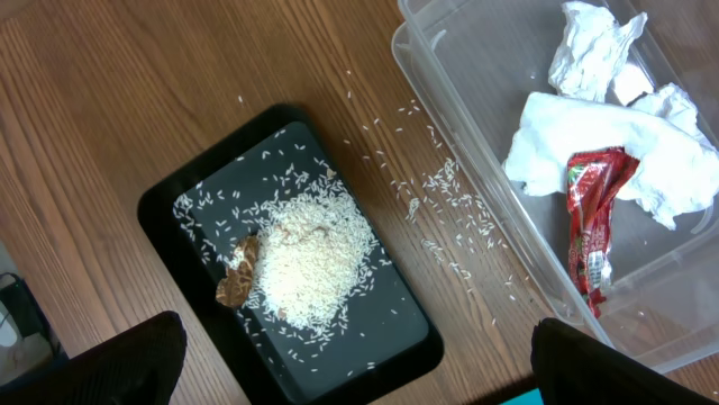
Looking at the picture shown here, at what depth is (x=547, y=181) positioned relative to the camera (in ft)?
1.045

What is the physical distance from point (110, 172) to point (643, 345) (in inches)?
19.74

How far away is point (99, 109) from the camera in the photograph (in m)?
0.373

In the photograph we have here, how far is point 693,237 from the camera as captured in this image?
326mm

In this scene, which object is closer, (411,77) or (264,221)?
(411,77)

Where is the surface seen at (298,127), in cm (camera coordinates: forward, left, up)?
(35.3, 6.1, 7.4)

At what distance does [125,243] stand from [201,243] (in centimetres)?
8.6

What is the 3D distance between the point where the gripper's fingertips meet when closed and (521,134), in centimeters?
26.8

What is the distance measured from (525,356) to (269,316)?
0.255 m

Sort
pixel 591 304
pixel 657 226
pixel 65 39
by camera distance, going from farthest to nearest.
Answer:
pixel 65 39 → pixel 657 226 → pixel 591 304

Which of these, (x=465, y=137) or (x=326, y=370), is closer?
(x=465, y=137)

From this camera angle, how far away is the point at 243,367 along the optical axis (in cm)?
36.1

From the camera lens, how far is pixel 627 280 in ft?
1.095

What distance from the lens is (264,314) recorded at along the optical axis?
14.58 inches

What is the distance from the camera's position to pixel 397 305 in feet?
1.171

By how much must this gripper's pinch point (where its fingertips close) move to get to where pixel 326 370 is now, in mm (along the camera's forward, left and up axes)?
(274, 35, -135)

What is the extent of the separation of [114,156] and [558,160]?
430 millimetres

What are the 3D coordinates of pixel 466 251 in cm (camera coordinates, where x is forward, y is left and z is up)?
(34.8, -10.1, -4.5)

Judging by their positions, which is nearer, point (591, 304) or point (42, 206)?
point (591, 304)

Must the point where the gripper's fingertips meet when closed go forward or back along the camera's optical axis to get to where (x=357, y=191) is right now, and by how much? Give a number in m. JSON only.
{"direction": "forward", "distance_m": 0.258}

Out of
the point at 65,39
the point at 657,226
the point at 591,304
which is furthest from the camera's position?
the point at 65,39

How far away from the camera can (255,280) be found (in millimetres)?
367

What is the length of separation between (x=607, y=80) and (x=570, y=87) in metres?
0.034

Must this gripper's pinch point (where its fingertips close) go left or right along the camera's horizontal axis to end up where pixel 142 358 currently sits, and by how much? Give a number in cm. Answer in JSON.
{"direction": "left", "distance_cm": 4.6}

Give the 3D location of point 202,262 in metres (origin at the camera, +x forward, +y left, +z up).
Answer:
(0.374, 0.163, -0.060)

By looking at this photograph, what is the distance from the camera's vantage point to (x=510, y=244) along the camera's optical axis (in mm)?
344

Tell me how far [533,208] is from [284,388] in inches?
12.03
